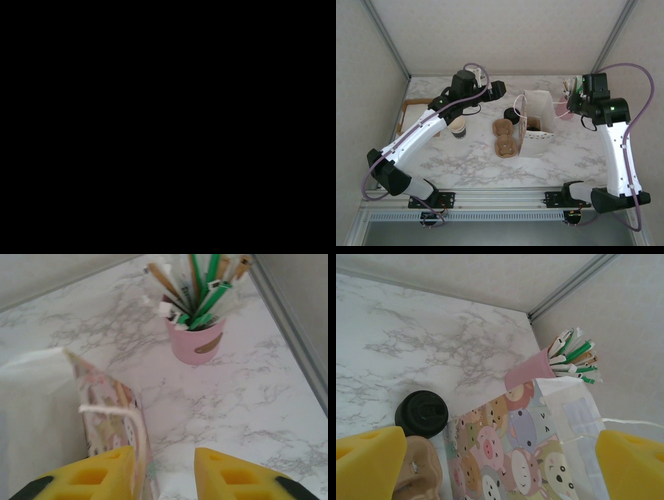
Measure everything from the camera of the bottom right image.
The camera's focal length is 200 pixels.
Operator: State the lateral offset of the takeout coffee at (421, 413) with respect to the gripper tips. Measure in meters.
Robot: From here, 0.141 meters left.
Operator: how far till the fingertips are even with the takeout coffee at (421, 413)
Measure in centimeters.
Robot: Roughly 20.3 centimeters.
